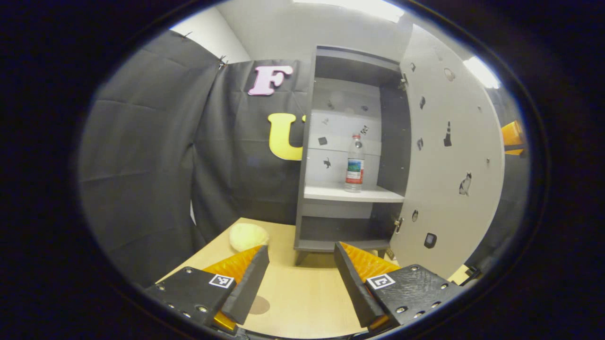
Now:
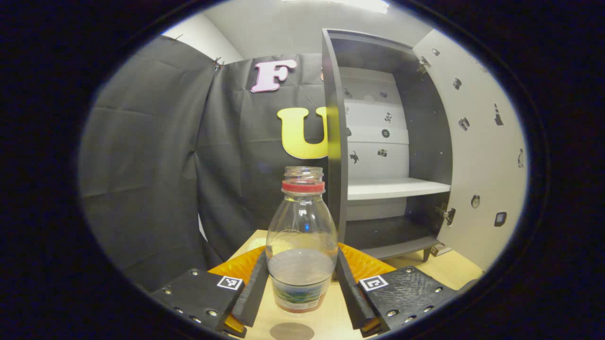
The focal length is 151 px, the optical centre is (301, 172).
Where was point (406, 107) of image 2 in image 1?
[384, 122]
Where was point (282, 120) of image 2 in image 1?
[271, 123]
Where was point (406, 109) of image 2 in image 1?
[383, 123]
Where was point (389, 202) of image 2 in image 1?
[356, 205]
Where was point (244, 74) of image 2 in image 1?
[244, 76]
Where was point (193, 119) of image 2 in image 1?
[194, 115]
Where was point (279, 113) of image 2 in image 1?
[269, 117]
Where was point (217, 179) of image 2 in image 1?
[210, 170]
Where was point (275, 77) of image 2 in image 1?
[271, 82]
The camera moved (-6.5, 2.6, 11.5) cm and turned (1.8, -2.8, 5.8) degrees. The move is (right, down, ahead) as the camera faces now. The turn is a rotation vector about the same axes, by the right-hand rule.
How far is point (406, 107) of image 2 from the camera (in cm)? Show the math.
Same point in image 1: (384, 122)
Lens distortion: too large to triangulate
Depth ≈ 50.0 cm
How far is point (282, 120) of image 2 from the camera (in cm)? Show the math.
Same point in image 1: (271, 123)
Lens distortion: too large to triangulate
Depth ≈ 73.5 cm
